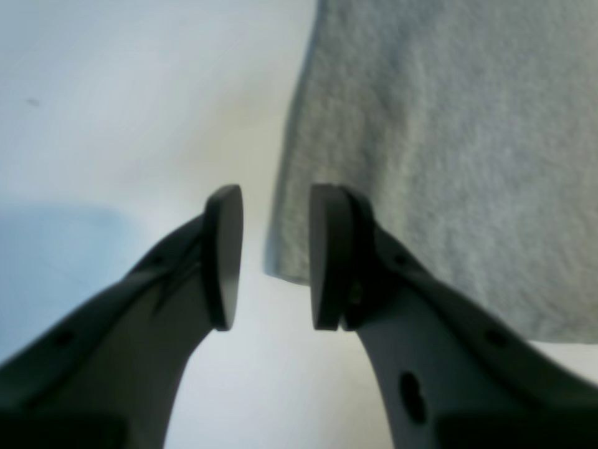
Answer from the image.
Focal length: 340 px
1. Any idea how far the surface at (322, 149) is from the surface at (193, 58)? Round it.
8 centimetres
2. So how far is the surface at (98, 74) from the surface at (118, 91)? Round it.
1 centimetre
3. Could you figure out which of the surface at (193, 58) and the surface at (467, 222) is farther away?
the surface at (467, 222)
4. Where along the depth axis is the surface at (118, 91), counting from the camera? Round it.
16 centimetres
